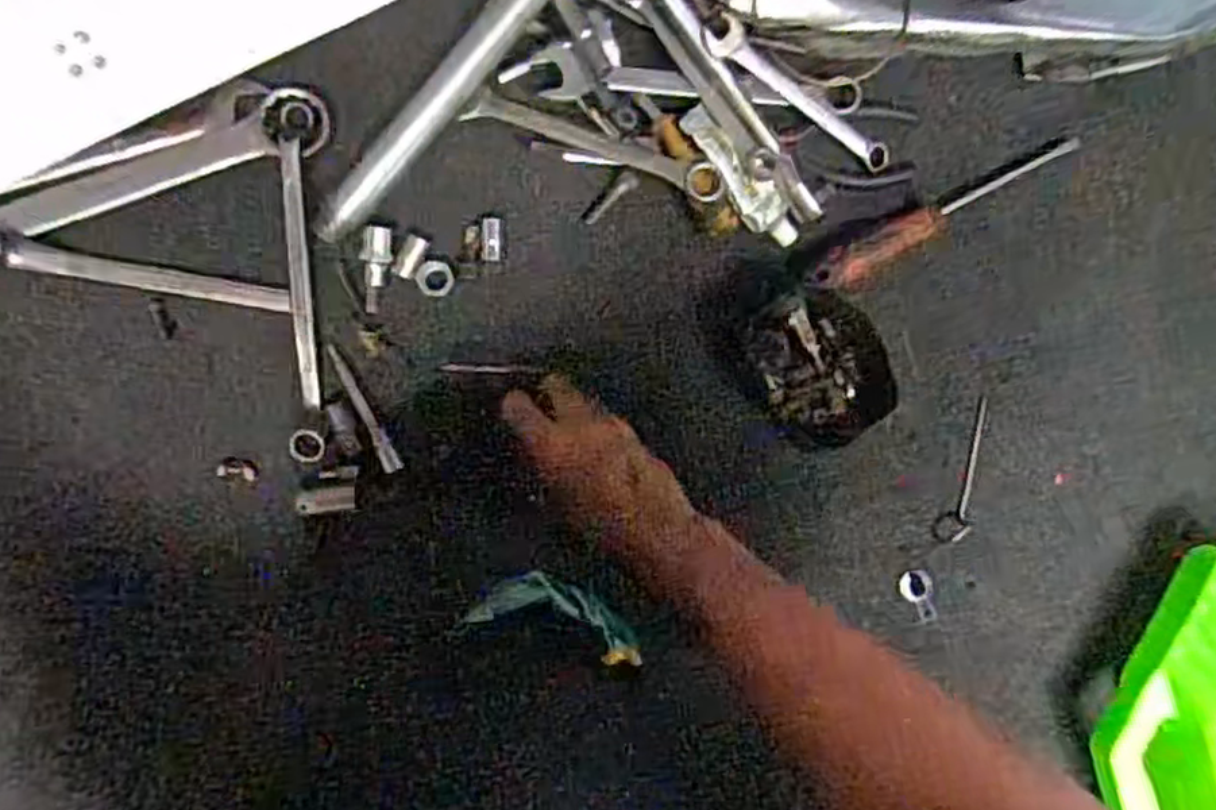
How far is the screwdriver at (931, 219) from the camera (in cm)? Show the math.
Opposite edges: (824, 288), (1066, 136)
Actual size parallel to the image plane ≈ 19.8 cm
Apparent size = sqrt((1066 - 824)^2 + (288 - 136)^2) = 286 px
Focal length ≈ 900 px
Depth = focal length * actual size / apparent size = 900 * 19.8 / 286 = 62.3 cm
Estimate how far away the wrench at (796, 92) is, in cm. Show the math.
Opposite edges: (721, 33), (882, 170)
Actual size parallel to the image plane ≈ 14.3 cm
Apparent size = sqrt((882 - 721)^2 + (170 - 33)^2) = 211 px
Depth = focal length * actual size / apparent size = 900 * 14.3 / 211 = 61.0 cm
